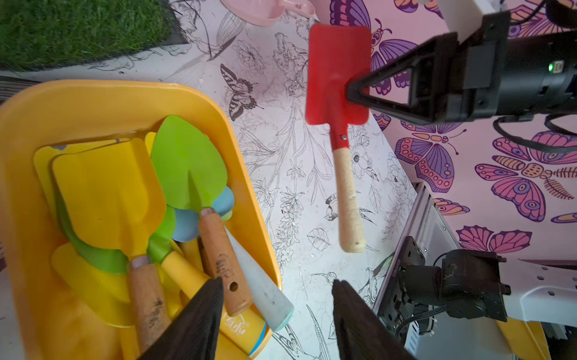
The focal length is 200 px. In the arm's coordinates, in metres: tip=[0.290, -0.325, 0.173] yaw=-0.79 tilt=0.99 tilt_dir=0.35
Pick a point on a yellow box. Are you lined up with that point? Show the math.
Yellow box: at (65, 111)
Spot straight below the gripper: (199, 277)
Gap right in the image ≈ -0.131 m
Gap up in the image ≈ 0.117 m
Image right, in the arm's axes = (cos(yaw), sin(yaw)) = (cos(-0.79), sin(-0.79)) = (0.704, -0.710)
Image up, in the arm's axes = (-sin(yaw), cos(yaw)) = (0.710, 0.704)
Move = gap right · image right + gap up · image up = -0.131 · (0.704, -0.710) + 0.117 · (0.710, 0.704) = (-0.009, 0.175) m
Goal = tip + move = (0.290, -0.325) + (-0.009, 0.175) = (0.281, -0.150) m
Distance to move = √((-0.009)² + 0.175²) = 0.175 m
Lined up (within 0.02 m)? 0.175 ≥ 0.02, so no
